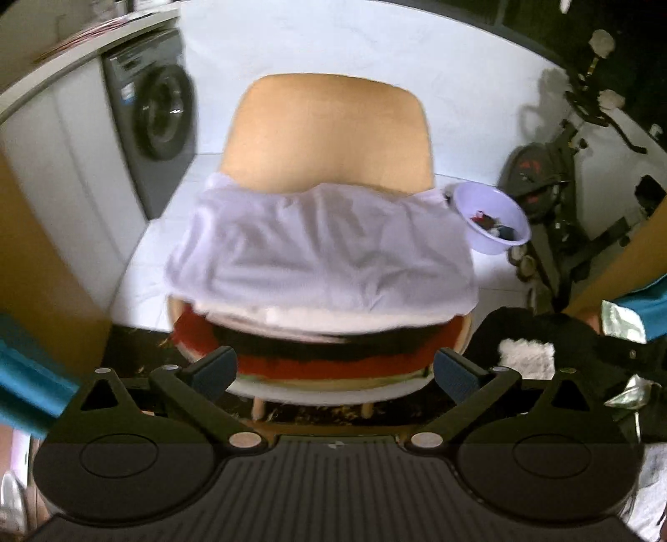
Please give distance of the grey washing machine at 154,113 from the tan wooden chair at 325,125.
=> Around 99.5 centimeters, point to point.
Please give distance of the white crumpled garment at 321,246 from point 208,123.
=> Around 148.7 centimeters, point to point.
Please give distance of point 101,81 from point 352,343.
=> Around 120.6 centimeters, point to point.
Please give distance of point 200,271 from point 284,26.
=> Around 135.3 centimeters, point to point.
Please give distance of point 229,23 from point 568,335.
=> Around 171.4 centimeters, point to point.
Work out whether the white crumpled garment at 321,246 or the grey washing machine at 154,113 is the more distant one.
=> The more distant is the grey washing machine.
